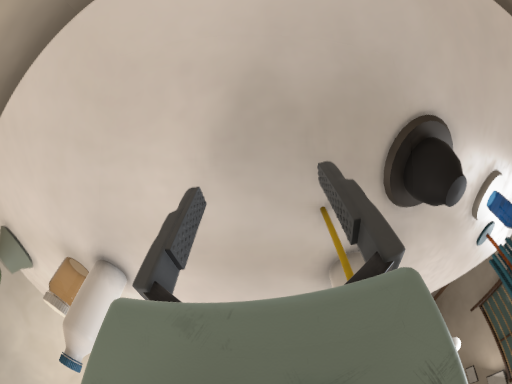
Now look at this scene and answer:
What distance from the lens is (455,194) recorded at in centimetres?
11.2

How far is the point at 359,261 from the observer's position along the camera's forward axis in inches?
8.26

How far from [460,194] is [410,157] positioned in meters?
0.06

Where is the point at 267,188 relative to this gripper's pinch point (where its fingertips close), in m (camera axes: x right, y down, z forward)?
(0.008, 0.002, 0.045)

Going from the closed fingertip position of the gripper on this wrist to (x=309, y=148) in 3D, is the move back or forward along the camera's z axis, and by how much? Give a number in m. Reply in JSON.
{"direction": "forward", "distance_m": 0.025}

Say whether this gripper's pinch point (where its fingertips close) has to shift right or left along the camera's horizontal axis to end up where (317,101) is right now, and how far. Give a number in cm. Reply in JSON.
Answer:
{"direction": "right", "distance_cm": 4.5}

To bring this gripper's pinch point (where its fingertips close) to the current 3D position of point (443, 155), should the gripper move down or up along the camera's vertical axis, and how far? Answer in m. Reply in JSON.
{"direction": "up", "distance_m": 0.026}

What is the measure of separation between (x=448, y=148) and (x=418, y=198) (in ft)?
0.19

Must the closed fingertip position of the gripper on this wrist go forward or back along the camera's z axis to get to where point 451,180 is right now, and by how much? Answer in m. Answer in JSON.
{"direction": "back", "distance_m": 0.025}

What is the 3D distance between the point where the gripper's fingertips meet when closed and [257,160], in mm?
37

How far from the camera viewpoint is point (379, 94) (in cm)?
13.2

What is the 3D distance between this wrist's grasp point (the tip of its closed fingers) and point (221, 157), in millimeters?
49

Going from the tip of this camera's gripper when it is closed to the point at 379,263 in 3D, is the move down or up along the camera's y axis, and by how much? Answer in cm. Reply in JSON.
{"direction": "down", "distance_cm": 2.9}

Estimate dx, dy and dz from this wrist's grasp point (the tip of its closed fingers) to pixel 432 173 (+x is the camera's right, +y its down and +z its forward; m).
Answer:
(0.149, -0.011, -0.011)

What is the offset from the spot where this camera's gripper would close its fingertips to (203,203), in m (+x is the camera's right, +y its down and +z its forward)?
(-0.038, 0.013, 0.000)

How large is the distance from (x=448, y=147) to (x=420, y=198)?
58 mm

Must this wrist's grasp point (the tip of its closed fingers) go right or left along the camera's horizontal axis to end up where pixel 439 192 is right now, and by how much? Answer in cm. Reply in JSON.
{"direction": "right", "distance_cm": 15.7}

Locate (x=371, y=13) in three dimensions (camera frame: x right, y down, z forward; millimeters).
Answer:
(92, -142, 95)

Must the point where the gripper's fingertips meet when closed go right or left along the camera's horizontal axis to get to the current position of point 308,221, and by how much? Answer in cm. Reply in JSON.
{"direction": "right", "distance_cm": 5.2}

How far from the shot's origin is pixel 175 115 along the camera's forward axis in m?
0.14
